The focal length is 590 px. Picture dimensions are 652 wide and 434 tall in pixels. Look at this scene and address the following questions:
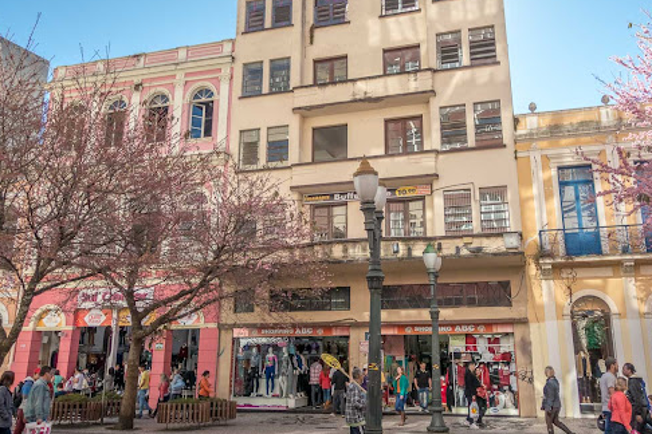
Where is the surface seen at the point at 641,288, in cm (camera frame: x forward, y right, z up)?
(2050, 1110, -252)

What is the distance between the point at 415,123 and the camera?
24.8 m

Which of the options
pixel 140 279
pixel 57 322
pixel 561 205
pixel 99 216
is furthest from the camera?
pixel 57 322

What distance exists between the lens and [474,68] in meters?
23.8

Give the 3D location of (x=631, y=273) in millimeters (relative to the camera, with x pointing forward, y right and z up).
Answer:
(20629, 10799, -2013)

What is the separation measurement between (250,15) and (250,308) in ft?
46.0

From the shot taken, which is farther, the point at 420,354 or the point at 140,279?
the point at 420,354

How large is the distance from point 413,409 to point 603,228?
9553mm

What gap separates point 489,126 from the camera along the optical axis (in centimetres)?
2329

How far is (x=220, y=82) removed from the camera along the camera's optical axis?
27.6 metres

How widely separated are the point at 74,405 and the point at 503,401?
46.3 ft

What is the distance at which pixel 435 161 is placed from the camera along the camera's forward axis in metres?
23.3

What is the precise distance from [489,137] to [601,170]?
7.59 meters

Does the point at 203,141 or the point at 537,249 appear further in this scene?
the point at 203,141

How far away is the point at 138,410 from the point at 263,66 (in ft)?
50.9

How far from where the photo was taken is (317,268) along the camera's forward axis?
20783mm

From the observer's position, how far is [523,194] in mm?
22317

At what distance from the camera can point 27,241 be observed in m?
13.7

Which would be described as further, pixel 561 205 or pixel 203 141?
pixel 203 141

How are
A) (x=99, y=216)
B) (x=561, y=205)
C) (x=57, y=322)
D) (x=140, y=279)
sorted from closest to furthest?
(x=99, y=216) → (x=140, y=279) → (x=561, y=205) → (x=57, y=322)

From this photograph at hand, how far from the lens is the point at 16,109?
42.3 feet

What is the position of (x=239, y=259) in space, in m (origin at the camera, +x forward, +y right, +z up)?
(18.91, -2.77, -1.35)

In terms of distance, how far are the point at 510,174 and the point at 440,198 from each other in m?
2.81
